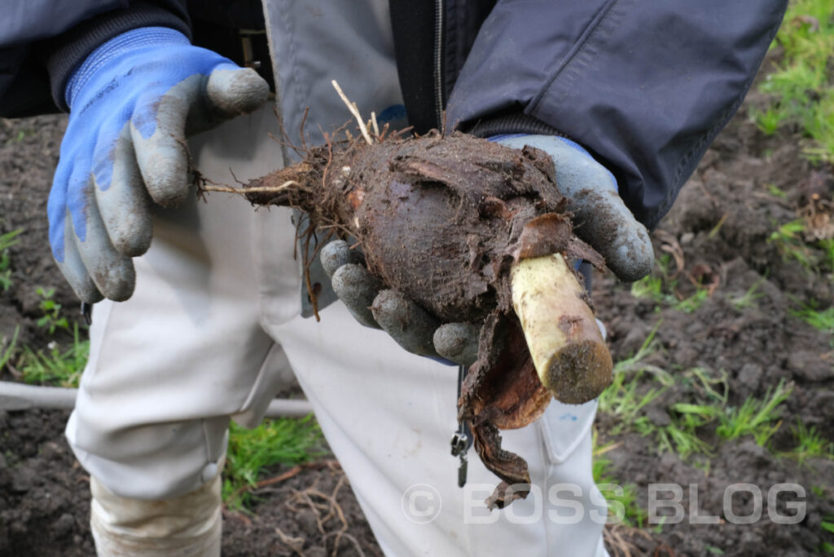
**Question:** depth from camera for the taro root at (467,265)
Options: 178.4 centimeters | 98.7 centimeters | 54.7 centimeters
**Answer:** 54.7 centimeters

